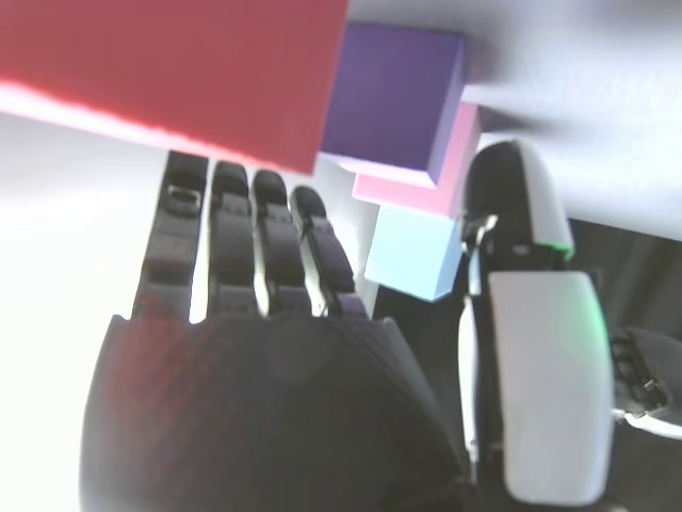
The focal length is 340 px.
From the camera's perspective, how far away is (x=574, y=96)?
0.154 metres

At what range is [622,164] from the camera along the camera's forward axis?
0.771 ft

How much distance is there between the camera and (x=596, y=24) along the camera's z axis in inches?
3.93

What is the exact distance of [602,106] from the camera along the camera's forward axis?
0.156 metres

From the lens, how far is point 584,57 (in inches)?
4.73

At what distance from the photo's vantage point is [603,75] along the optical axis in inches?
5.06

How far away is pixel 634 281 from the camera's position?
0.600 metres

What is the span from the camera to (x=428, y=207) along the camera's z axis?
20.3cm

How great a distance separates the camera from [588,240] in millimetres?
616
